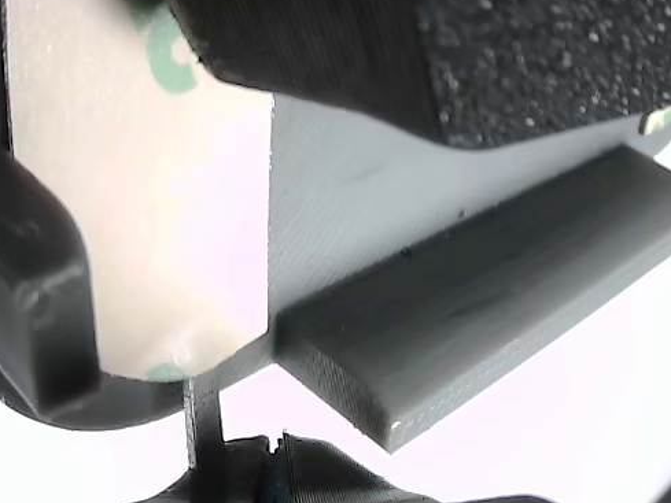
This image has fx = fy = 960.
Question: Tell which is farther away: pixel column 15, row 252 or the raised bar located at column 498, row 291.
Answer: raised bar located at column 498, row 291

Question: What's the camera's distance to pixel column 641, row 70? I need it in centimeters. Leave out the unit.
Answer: 7

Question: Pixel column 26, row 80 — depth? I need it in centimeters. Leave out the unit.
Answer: 8

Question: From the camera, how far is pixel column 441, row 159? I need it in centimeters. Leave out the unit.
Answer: 13

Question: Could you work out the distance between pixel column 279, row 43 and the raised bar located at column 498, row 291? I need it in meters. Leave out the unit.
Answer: 0.07

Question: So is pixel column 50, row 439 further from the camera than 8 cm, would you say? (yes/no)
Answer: Yes.

